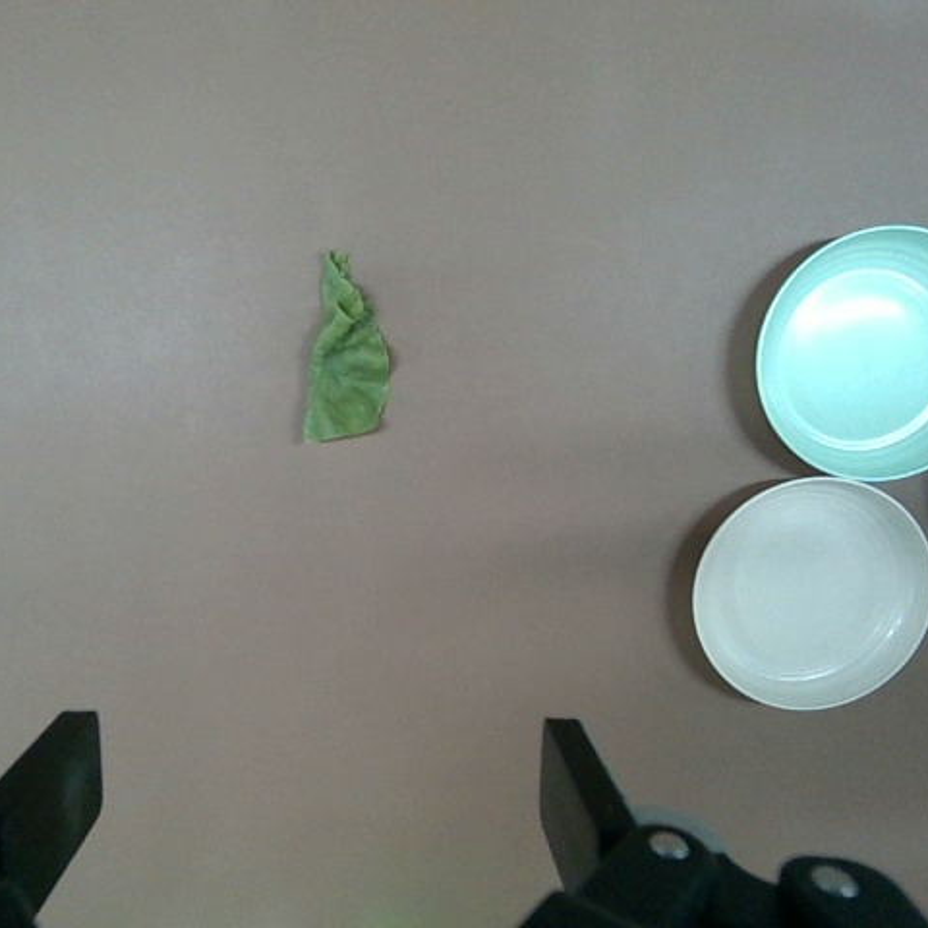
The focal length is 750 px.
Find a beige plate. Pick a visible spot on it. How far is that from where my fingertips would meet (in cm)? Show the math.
Where the fingertips would meet: pixel (322, 755), depth ≈ 16.4 cm
Beige plate: pixel (812, 592), depth ≈ 62.5 cm
Forward = object depth − fingertip depth = 62.5 − 16.4 = 46.1 cm
Right of the fingertips ≈ 38.3 cm
Down from the fingertips ≈ 3.9 cm
Distance = √(forward² + right² + down²) = √(46.1² + 38.3² + 3.9²) = 60.1 cm
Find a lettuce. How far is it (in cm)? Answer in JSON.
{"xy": [348, 374], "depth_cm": 60.3}
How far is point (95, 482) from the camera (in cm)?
62.8
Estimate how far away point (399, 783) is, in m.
0.663
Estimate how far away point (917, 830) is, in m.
0.662
